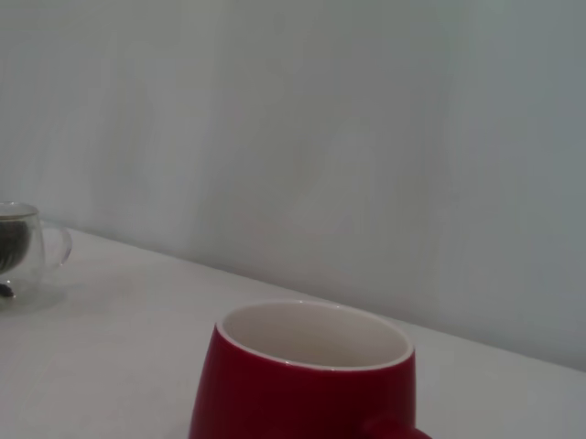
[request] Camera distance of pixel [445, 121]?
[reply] Approximately 51.6 centimeters
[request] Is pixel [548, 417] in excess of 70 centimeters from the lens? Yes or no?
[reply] No
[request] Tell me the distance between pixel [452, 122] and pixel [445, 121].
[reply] Approximately 0.7 centimeters
